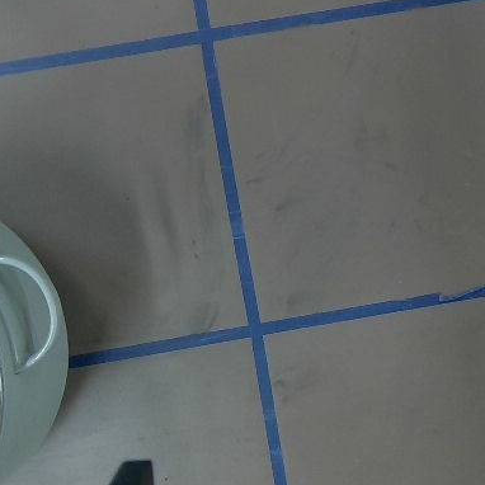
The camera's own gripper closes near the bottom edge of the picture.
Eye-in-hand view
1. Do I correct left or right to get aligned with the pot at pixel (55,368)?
Left
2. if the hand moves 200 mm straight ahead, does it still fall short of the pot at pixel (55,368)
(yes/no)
Yes
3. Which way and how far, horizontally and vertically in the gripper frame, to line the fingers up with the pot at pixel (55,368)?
Left 177 mm; down 48 mm
